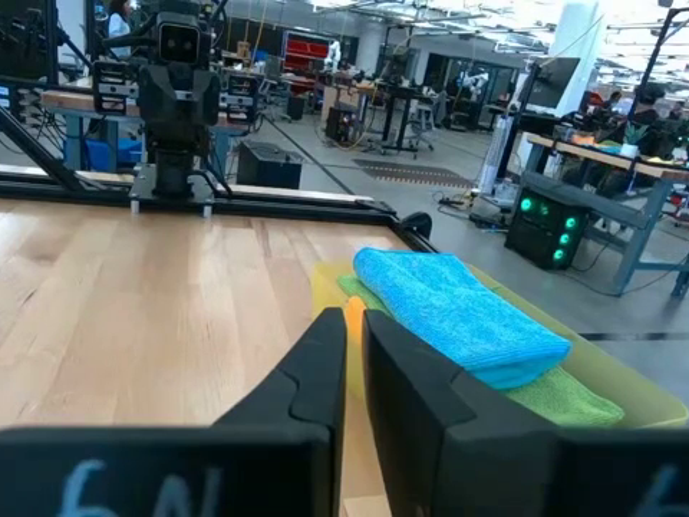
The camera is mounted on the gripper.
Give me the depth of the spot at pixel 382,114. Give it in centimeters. Roughly 520.3 centimeters.
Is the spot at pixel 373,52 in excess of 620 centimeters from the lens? No.
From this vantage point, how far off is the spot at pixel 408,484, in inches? Roughly 3.0 inches.
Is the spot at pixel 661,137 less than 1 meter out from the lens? No.
